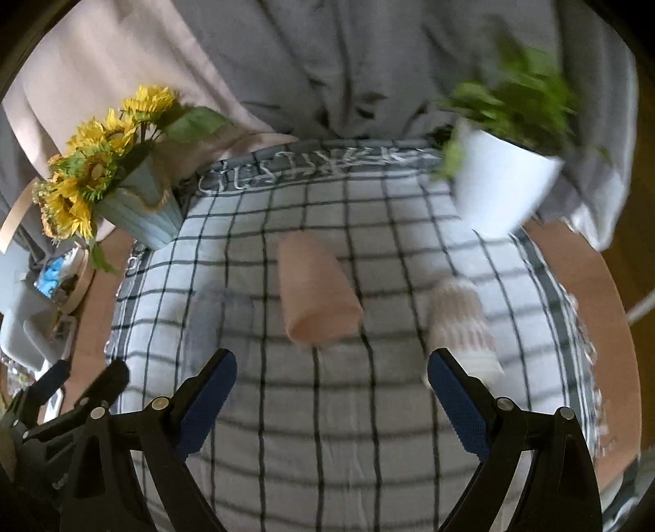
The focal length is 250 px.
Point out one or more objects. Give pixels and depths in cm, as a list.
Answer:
- peach cup (317, 295): 21.4 cm
- checked cloth (328, 430): 21.5 cm
- white ribbed cup (463, 327): 19.0 cm
- green plant (504, 180): 21.5 cm

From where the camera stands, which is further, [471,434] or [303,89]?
[303,89]

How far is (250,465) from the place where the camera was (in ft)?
0.656

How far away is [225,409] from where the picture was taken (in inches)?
9.25

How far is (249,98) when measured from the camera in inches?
13.69

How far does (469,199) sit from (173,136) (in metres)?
0.428

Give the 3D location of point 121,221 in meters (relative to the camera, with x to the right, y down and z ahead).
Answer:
(-0.338, -0.096, 0.294)

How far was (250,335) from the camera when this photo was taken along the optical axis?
0.277m

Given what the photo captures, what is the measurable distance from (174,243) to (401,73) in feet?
1.486

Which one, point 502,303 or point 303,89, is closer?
point 502,303

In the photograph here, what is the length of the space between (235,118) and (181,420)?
48.2 centimetres

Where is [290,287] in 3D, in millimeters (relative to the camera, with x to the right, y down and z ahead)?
(-38, 6, 233)

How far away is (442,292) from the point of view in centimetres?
23.0

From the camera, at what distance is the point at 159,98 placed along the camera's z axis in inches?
8.68

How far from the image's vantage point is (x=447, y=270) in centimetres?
28.6

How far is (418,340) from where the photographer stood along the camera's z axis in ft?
0.818

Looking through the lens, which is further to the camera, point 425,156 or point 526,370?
point 425,156

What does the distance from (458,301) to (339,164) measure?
0.307 m
